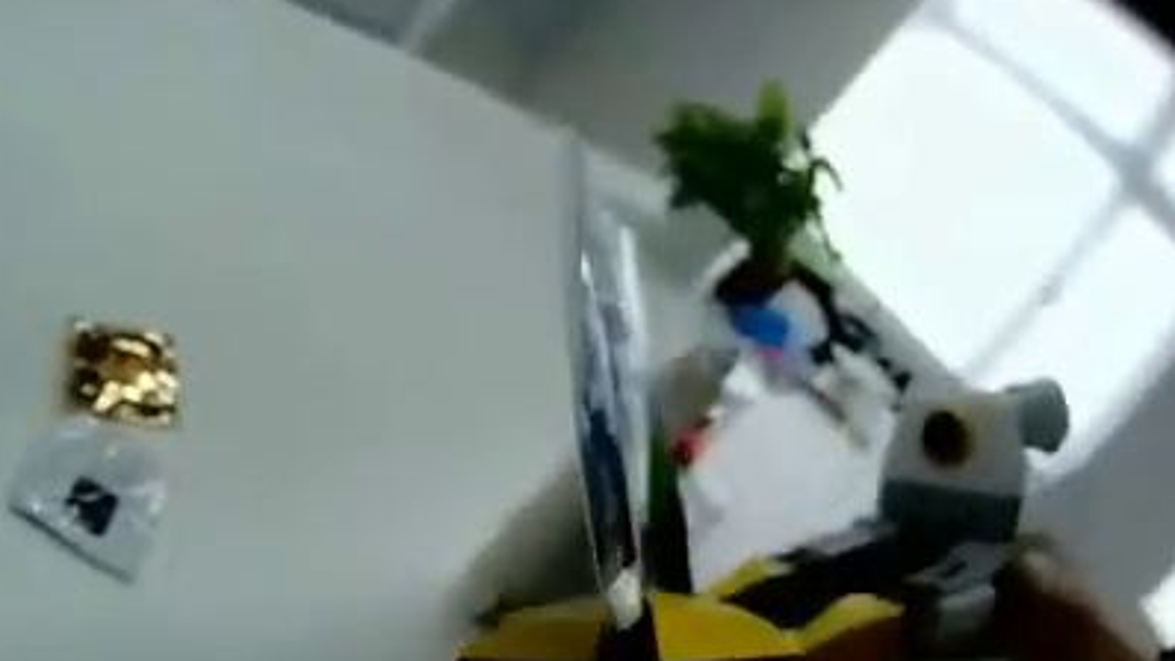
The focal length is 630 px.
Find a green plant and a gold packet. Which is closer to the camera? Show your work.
Green plant: at (754, 169), depth ≈ 107.9 cm
Gold packet: at (122, 370), depth ≈ 23.7 cm
Comparison: 23.7 < 107.9
Closer: gold packet
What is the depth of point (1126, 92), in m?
1.72
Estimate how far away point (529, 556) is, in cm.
26.1
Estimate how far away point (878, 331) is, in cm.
159.9
